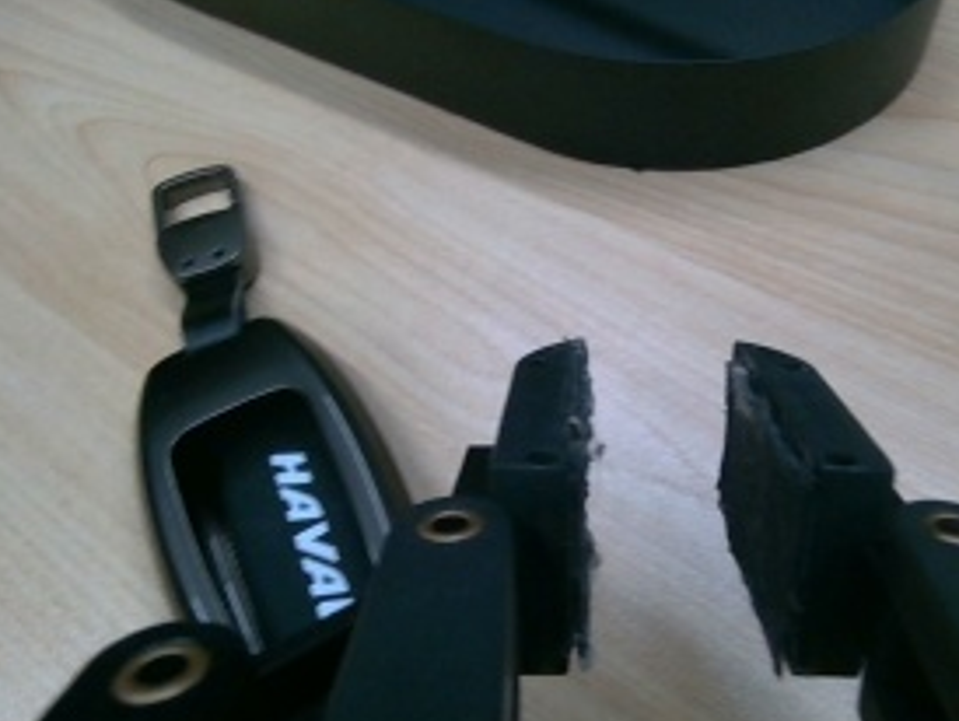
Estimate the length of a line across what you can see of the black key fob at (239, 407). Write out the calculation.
Real size ≈ 3.4 cm
Endpoints: (141, 444), (331, 373)
Size in the image = √((331 - 141)² + (444 - 373)²) = 203 px
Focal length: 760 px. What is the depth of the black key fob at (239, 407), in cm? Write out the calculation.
Distance = focal length · real size / size in the image = 760 · 3.4 / 203 = 12.7 cm
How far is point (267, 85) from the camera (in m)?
0.218
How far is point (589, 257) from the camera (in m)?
0.176
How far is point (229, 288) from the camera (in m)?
0.158
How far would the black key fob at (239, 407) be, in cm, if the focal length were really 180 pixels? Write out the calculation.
Distance = focal length · real size / size in the image = 180 · 3.4 / 203 = 3.0 cm
